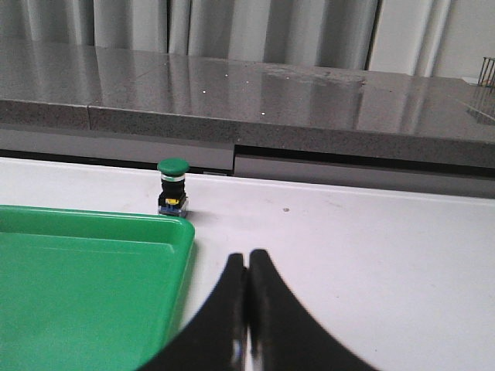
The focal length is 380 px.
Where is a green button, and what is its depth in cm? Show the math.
Position in the image: (171, 166)
Opposite edges: (157, 166), (189, 166)
Span in the image = 189 − 157 = 32 px
True span ≈ 3.8 cm
Distance from the camera = focal length × true span ÷ span in the image = 380 × 3.8 ÷ 32 = 45.1 cm
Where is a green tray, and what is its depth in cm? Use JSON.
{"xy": [91, 280], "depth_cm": 38.7}
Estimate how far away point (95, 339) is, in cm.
32.3
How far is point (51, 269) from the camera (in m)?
0.40
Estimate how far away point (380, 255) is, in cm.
46.1
